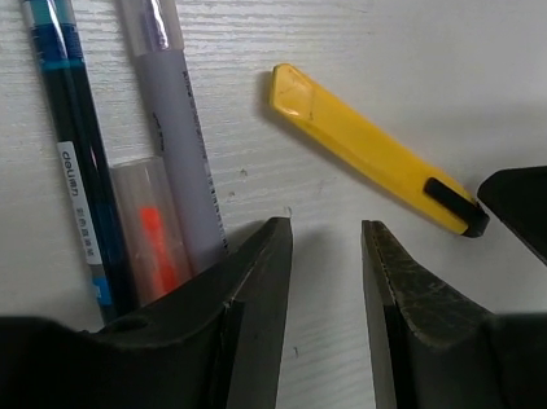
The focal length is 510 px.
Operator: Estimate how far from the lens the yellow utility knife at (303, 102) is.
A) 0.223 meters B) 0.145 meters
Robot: B
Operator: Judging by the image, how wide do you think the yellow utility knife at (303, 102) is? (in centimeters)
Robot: 1.4 centimeters
